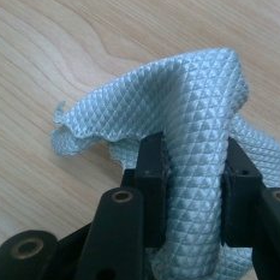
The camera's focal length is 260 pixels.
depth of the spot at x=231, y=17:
6 inches
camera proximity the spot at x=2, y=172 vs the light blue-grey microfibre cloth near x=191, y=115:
the light blue-grey microfibre cloth near x=191, y=115
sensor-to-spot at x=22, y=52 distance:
6 inches
